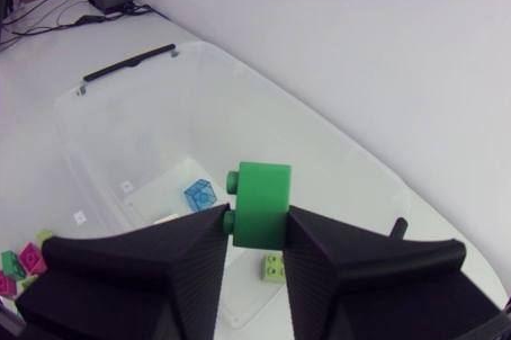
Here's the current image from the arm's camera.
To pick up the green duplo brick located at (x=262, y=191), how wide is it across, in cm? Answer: About 1.9 cm.
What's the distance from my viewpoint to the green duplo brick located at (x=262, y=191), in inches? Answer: That's 3.7 in.
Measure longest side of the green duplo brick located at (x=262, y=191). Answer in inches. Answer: Probably 1.3 in.
